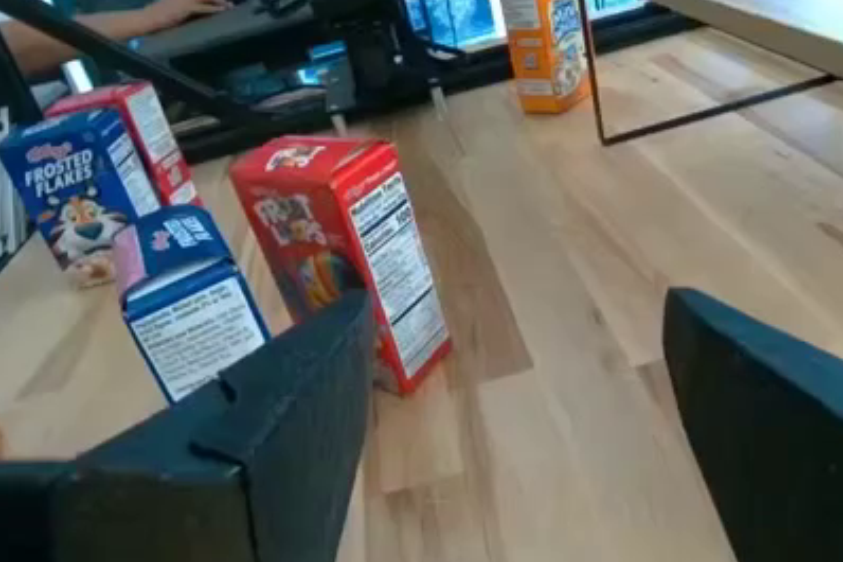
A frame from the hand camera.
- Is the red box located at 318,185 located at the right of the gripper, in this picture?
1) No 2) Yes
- 1
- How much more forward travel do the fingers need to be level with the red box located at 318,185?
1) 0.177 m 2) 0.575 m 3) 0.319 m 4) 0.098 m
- 1
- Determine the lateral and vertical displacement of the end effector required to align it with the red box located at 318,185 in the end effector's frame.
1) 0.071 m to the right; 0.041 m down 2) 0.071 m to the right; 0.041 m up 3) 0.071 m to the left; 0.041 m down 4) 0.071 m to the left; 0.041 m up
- 3
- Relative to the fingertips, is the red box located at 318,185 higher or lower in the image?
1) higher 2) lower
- 1
